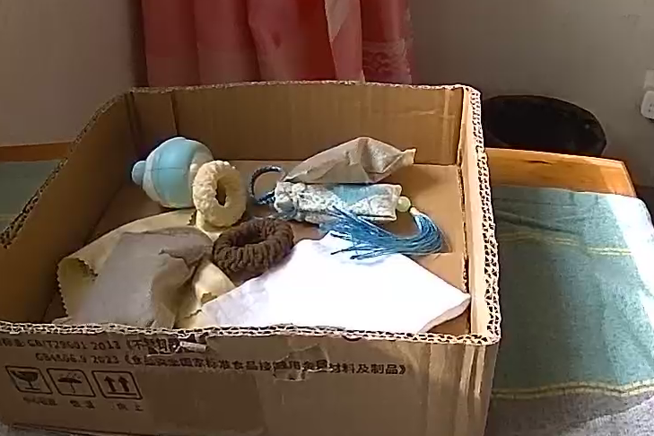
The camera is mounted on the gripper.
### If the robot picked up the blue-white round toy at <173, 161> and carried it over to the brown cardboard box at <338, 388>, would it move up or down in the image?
down

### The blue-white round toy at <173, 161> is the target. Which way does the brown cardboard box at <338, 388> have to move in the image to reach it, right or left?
left

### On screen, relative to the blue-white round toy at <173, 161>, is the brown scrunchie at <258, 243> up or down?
down

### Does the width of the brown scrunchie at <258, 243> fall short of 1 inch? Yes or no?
no

